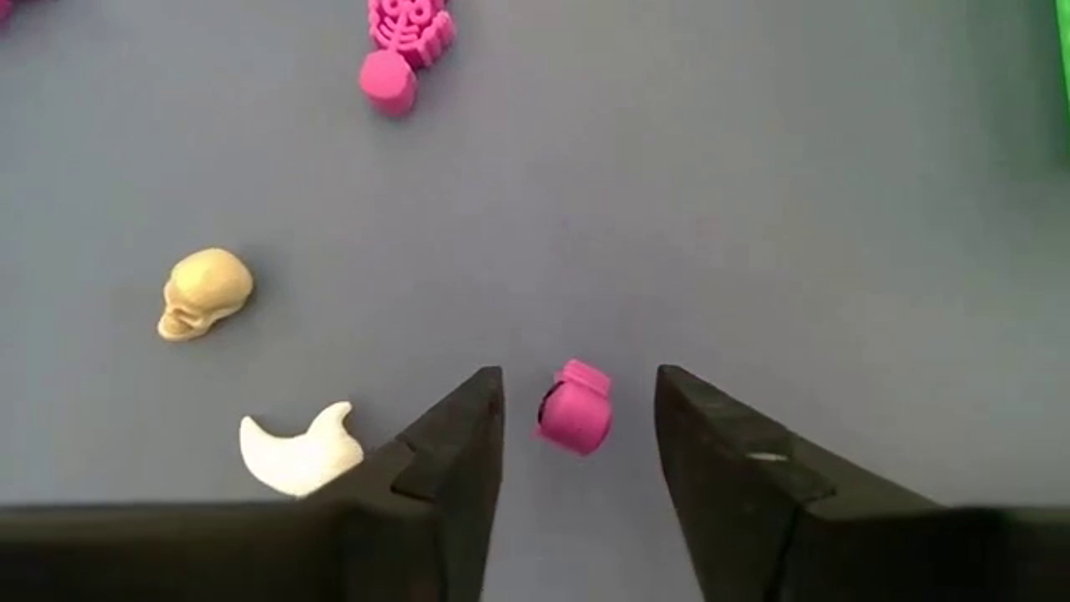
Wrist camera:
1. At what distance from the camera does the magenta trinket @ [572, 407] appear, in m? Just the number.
0.096
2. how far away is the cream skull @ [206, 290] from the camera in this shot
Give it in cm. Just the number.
12.0
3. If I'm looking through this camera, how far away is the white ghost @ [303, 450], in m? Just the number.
0.124
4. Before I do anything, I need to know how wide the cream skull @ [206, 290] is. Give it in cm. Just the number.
1.5
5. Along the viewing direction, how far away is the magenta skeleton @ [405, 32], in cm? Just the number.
12.1
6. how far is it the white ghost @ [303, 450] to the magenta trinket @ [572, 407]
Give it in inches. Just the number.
2.7
